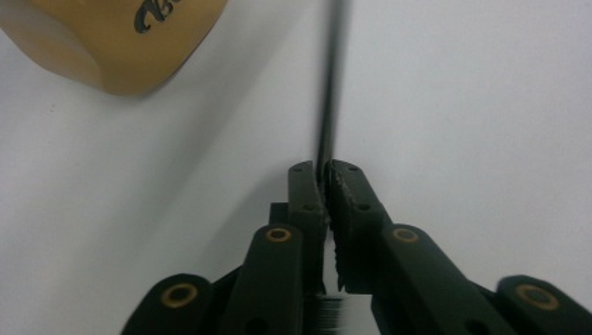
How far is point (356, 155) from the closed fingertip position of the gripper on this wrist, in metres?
0.018

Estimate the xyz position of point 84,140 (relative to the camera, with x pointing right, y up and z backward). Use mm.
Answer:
(-82, 11, -116)

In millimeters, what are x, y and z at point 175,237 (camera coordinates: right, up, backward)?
(-45, -26, -112)

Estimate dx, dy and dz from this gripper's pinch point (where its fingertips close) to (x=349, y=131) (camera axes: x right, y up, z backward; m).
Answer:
(0.011, 0.021, -0.001)

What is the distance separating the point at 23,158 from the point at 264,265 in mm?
116

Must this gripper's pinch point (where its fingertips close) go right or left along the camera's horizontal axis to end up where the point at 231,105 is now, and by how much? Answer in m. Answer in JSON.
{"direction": "left", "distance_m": 0.035}

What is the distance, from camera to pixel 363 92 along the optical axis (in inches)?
4.56

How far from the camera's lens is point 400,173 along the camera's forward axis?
11.3 centimetres

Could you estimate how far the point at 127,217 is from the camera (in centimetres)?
11.3

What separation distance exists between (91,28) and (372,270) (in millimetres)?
95

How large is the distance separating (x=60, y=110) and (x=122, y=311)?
81 mm

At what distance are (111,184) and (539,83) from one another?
168 mm

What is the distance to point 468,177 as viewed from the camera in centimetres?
11.2

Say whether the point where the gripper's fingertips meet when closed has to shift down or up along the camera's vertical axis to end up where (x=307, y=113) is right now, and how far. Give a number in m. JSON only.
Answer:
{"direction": "up", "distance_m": 0.028}

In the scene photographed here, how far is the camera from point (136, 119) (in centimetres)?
11.7

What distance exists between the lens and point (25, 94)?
119 millimetres

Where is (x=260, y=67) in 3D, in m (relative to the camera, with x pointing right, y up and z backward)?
(-0.014, 0.039, -0.118)

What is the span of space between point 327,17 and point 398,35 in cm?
2.9

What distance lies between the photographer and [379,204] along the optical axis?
0.076 metres

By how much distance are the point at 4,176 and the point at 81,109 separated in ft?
0.126

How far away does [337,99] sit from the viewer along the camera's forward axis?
11.6 cm

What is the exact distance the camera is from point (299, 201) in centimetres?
7.9
